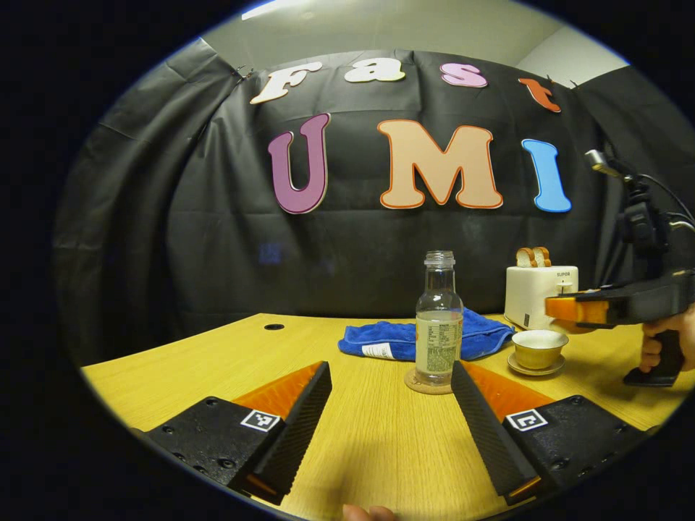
distance from the spot at [423, 217] to the spot at [336, 340] (cm): 44.8
line length the spot at [421, 213] to the spot at [531, 164] (cm): 45.5
lens-to-spot at [541, 261] distance (cm): 44.5
